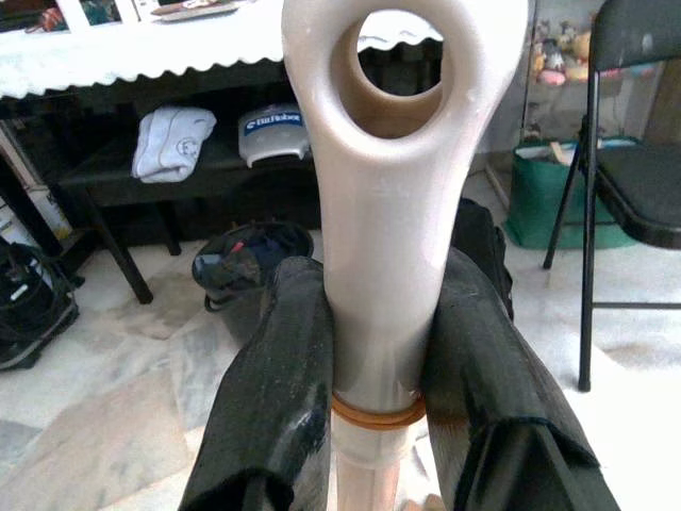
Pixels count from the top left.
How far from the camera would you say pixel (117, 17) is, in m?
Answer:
about 1.037 m
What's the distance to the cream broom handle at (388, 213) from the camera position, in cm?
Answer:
about 6.3 cm
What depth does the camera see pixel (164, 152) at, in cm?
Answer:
about 95.4 cm
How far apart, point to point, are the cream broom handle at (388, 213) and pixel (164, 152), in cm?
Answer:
about 100.1 cm
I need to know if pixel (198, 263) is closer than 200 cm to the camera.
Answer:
yes
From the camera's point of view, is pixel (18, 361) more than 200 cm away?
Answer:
no
